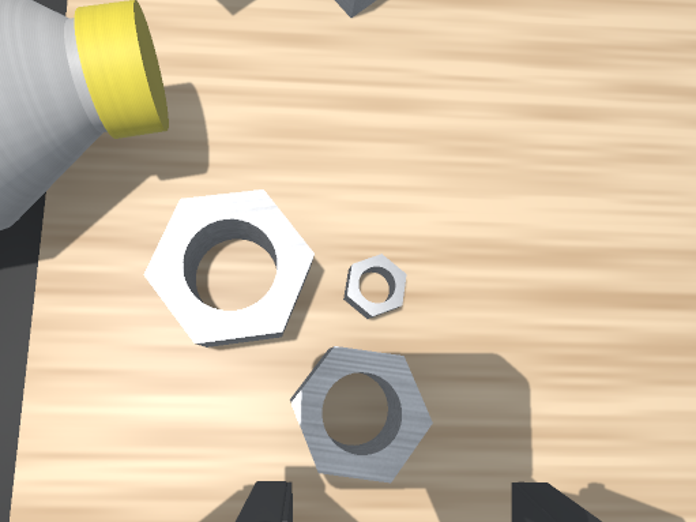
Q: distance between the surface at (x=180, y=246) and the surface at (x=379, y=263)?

56 mm

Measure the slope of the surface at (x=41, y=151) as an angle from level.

80 degrees

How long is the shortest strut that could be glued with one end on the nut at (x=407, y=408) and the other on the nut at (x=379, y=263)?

10 mm

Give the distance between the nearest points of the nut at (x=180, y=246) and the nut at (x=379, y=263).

11 mm

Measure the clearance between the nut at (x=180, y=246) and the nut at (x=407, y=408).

13 mm

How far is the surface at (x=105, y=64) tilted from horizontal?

26 degrees

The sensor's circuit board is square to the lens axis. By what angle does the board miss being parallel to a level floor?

15 degrees

